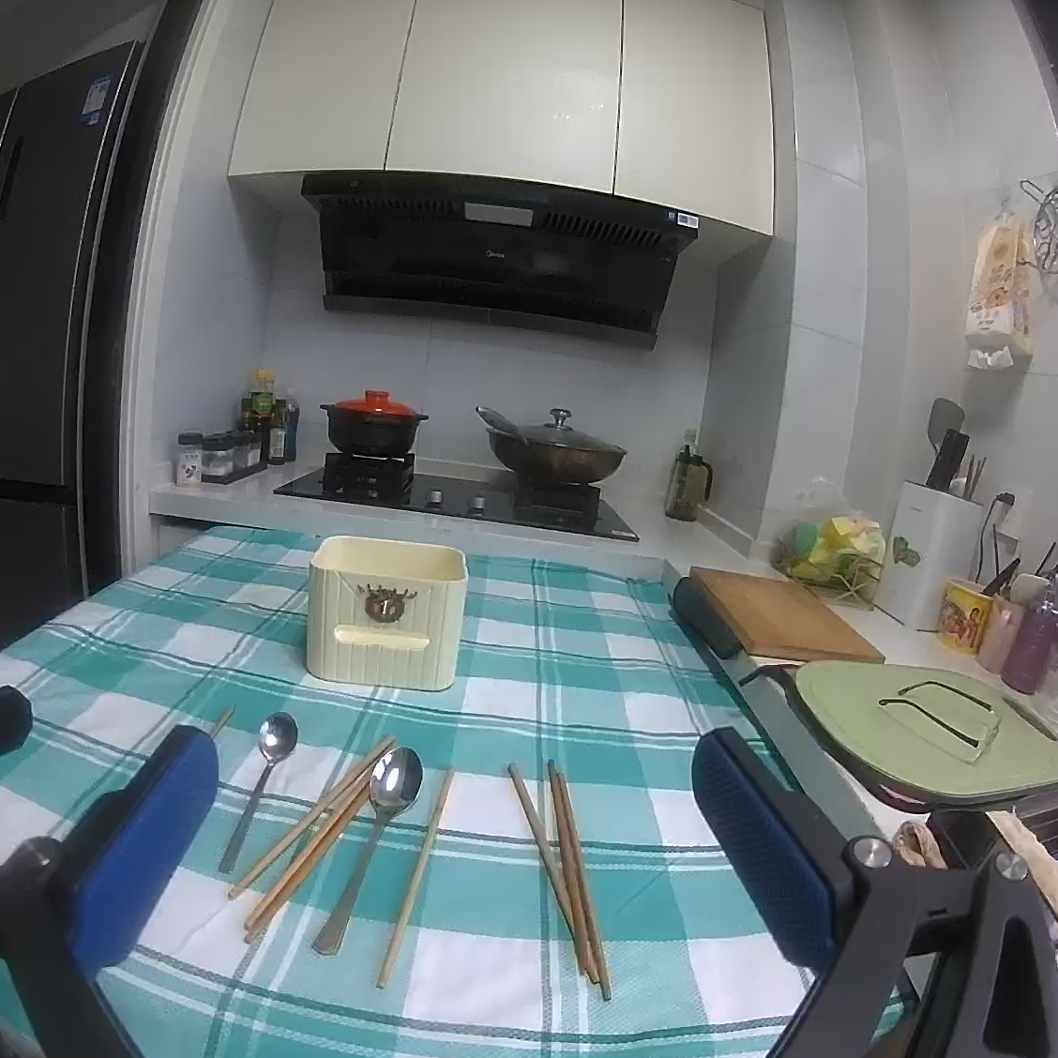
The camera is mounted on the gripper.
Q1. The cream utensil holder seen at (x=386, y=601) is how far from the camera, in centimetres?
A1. I'd estimate 55.9 cm.

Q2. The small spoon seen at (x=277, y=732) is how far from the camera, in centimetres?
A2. I'd estimate 46.0 cm.

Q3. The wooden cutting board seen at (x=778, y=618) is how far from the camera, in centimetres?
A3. I'd estimate 68.5 cm.

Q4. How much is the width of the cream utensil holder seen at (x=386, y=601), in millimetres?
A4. Maybe 154 mm.

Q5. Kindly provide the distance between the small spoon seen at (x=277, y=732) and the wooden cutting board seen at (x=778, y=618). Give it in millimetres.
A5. Roughly 633 mm in a straight line.

